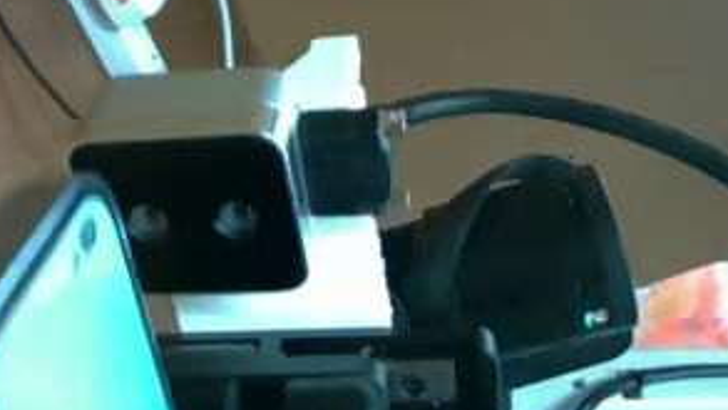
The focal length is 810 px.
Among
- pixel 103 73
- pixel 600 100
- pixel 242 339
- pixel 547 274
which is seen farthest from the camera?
pixel 600 100

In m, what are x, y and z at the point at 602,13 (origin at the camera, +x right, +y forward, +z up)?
(0.266, 0.908, 0.212)

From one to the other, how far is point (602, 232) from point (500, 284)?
0.03 m

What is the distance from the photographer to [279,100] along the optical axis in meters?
0.15

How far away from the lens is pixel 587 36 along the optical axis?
36.08 inches

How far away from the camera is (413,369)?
18.2 cm

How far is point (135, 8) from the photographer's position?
546 mm

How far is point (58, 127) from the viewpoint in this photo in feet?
1.62

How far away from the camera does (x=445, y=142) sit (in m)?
0.97

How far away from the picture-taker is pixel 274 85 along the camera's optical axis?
151mm

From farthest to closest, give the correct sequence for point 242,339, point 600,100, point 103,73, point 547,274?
point 600,100 → point 103,73 → point 547,274 → point 242,339

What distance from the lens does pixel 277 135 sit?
142 mm

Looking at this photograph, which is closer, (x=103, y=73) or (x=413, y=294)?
(x=413, y=294)

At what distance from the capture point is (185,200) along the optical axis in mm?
146

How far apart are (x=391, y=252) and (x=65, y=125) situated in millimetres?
309

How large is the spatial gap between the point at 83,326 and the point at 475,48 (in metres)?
0.89

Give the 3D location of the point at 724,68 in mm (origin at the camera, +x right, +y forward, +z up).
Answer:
(408, 917, 154)

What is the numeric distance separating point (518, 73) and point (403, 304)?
73.3 cm

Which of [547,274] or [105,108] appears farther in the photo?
[547,274]

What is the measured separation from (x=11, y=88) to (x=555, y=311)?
351mm

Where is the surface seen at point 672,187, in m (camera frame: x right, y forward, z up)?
(0.369, 0.965, 0.020)

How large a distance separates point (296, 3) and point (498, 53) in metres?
0.24

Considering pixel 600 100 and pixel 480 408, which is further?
pixel 600 100
